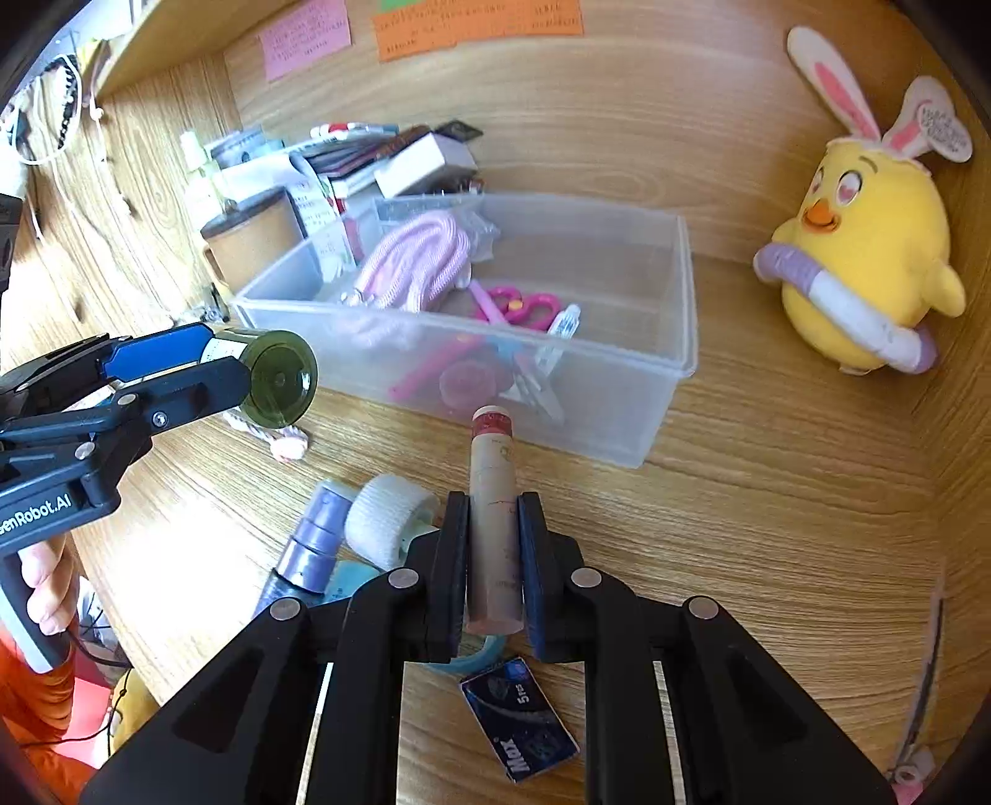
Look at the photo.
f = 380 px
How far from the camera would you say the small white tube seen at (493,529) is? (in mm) 104 millimetres
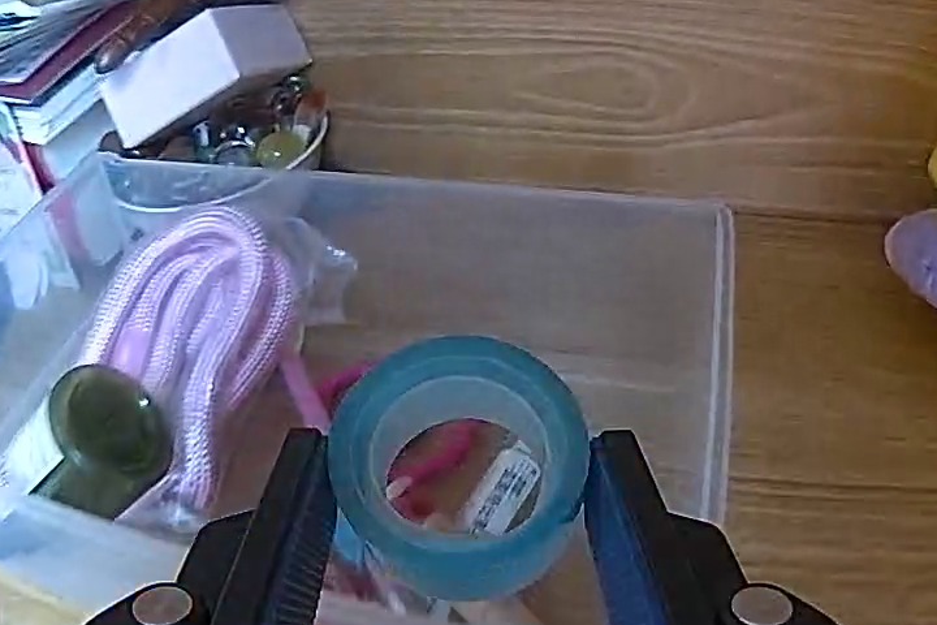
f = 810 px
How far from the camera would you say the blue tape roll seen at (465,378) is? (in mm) 122 millimetres
